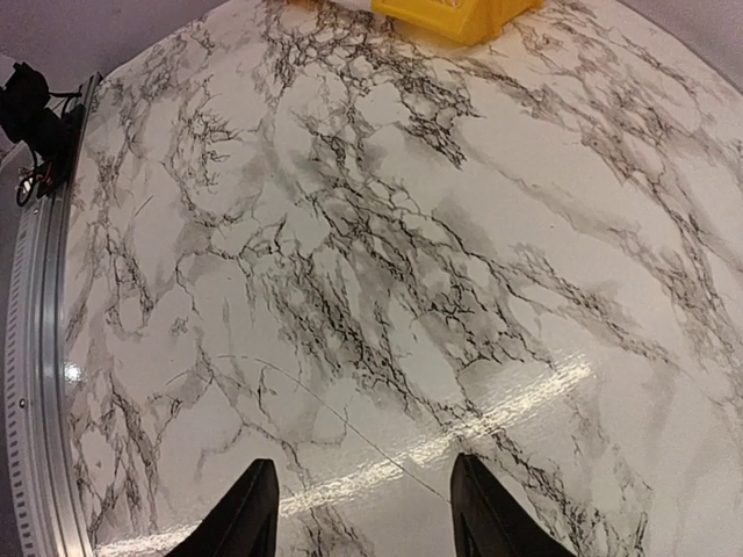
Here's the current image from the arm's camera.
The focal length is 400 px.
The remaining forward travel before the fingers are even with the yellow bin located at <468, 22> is 11.8 inches.
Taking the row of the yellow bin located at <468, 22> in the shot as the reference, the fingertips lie below it.
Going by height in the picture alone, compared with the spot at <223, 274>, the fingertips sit lower.
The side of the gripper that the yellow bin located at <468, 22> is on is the right.
